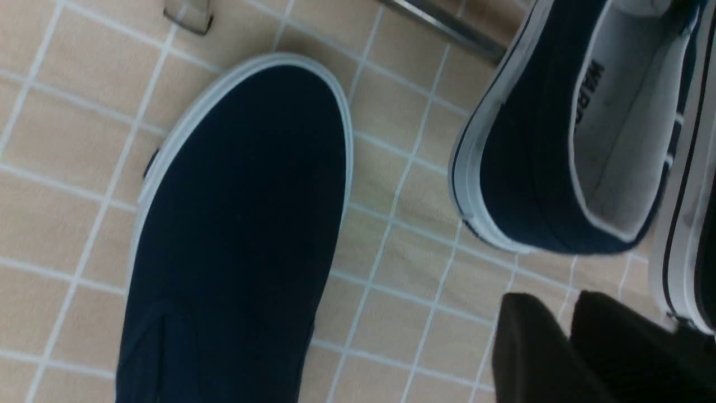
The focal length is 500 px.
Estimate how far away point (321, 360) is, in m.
0.292
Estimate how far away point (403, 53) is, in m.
0.305
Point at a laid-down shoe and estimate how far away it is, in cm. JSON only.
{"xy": [244, 196], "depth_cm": 24.6}
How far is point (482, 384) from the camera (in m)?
0.330
